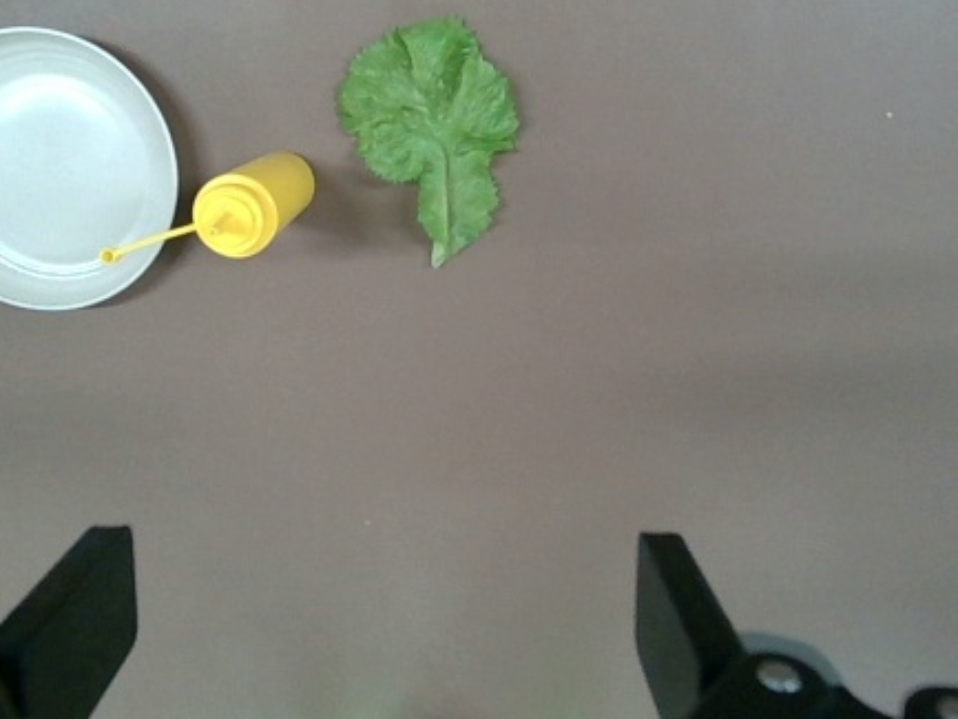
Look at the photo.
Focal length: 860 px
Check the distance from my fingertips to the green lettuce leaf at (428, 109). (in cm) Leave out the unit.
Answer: 45.0
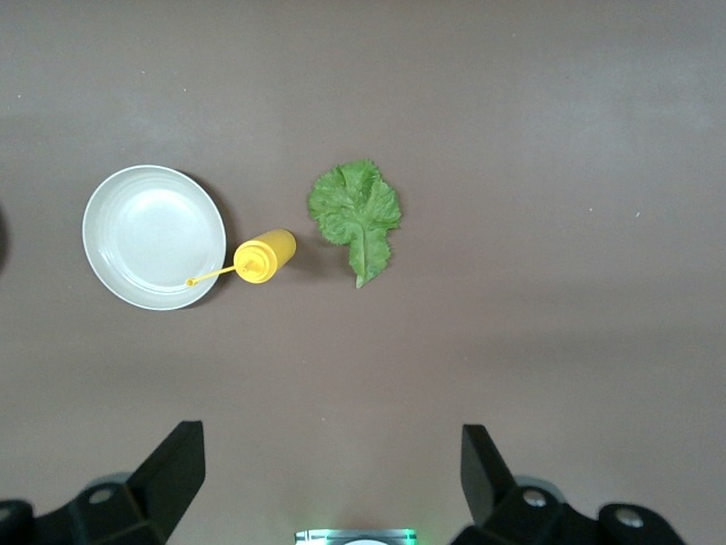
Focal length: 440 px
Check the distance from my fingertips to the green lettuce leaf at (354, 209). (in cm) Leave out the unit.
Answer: 44.9
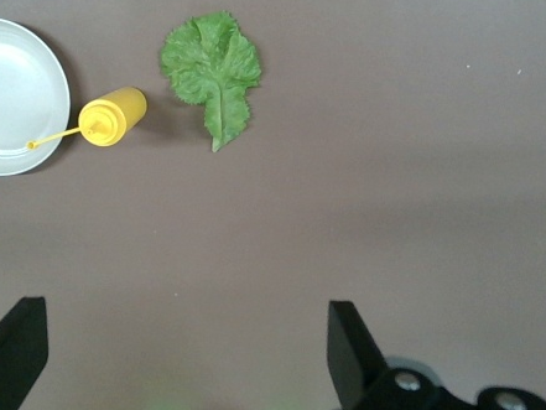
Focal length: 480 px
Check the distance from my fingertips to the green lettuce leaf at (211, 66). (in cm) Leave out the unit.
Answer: 45.0
